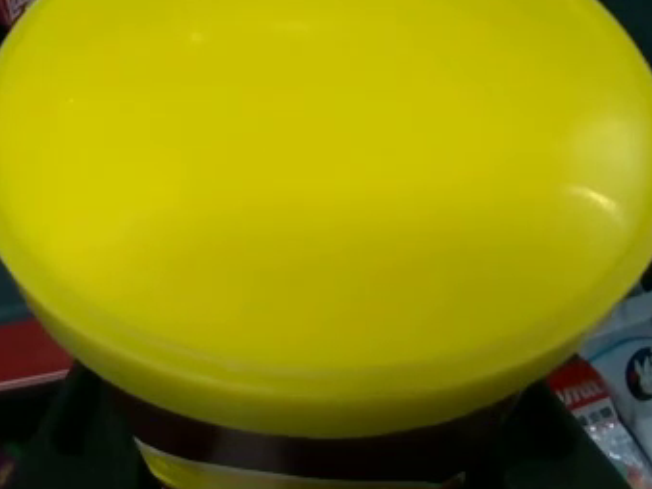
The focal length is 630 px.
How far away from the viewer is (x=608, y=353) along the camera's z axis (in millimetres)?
730

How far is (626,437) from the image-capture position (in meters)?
0.675

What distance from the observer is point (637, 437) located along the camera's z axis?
26.79 inches

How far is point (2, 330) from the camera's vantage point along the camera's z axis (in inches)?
12.56

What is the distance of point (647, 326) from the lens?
751mm
